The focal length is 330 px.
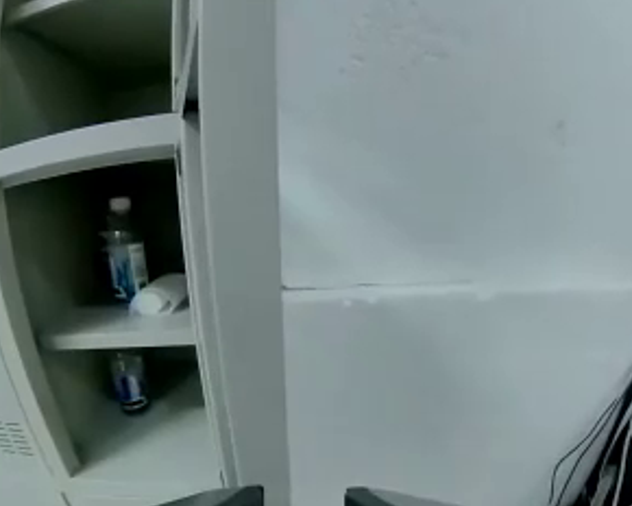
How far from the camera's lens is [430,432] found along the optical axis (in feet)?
1.00

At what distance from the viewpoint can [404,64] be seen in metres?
0.27

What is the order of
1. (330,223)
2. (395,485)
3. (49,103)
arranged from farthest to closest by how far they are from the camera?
(49,103) > (395,485) > (330,223)

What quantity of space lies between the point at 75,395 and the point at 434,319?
1.766ft

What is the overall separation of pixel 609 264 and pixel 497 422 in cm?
22.1

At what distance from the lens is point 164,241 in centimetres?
67.7

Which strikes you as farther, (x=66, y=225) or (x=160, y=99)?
(x=160, y=99)

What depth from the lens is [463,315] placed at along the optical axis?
0.955 feet

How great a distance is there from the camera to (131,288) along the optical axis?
48.6 centimetres

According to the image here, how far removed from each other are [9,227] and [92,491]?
0.39 m

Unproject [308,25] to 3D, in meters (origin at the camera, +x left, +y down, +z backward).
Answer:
(0.005, -0.187, -0.256)

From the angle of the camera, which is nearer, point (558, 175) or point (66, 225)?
point (558, 175)

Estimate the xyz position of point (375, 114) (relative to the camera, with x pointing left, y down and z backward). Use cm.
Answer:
(-4.8, -11.4, -27.0)

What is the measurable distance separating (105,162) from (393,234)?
0.30 m

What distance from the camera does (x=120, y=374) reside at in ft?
1.64

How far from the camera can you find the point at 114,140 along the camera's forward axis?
30.0 centimetres

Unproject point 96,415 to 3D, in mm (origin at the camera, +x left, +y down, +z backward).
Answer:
(395, 272, -470)

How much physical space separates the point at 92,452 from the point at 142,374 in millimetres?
165

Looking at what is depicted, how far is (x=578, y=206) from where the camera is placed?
29.8 centimetres

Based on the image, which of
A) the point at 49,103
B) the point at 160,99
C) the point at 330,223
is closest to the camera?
the point at 330,223

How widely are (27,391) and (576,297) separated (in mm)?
671

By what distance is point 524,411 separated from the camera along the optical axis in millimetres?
314

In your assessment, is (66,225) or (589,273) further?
(66,225)
